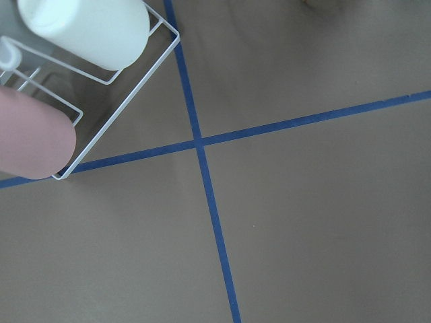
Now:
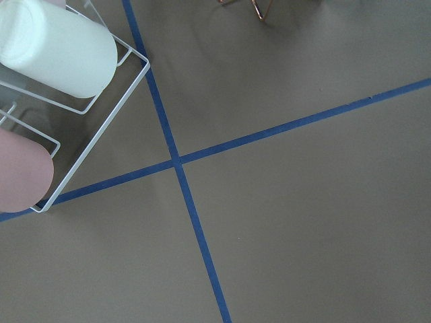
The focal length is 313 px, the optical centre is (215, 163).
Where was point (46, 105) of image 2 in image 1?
[70, 73]
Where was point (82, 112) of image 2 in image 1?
[107, 82]
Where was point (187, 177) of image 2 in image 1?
[207, 160]
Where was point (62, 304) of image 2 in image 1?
[75, 270]
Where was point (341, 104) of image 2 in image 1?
[376, 99]
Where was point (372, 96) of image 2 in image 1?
[410, 94]
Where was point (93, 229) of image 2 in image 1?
[110, 202]
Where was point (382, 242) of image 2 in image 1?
[398, 245]
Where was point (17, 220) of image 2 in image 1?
[36, 185]
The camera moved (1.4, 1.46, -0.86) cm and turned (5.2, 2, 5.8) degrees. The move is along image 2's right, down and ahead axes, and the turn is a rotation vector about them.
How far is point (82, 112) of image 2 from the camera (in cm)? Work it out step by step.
In image 1: (107, 82)
Lens distortion: small
With the camera's turn undone = (107, 82) rotated by (-5.2, -2, -5.8) degrees = (90, 123)
Parallax in y = 123 − 112 = 11 px
Pixels from centre = 123 − 163 = -40 px
Depth = (focal length × move down − pixels from centre × move ahead) ÷ parallax = (313 × 1.46 − (-40) × (-0.86)) ÷ 11 = (456.98 − 34.4) ÷ 11 = 422.58 ÷ 11 = 38.4 cm
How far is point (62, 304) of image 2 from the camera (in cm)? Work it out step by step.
In image 1: (75, 270)
Lens distortion: small
With the camera's turn undone = (75, 270) rotated by (-5.2, -2, -5.8) degrees = (70, 320)
Parallax in y = 320 − 304 = 16 px
Pixels from centre = 320 − 163 = 157 px
Depth = (focal length × move down − pixels from centre × move ahead) ÷ parallax = (313 × 1.46 − 157 × (-0.86)) ÷ 16 = (456.98 − (-135.02)) ÷ 16 = 592 ÷ 16 = 37.0 cm
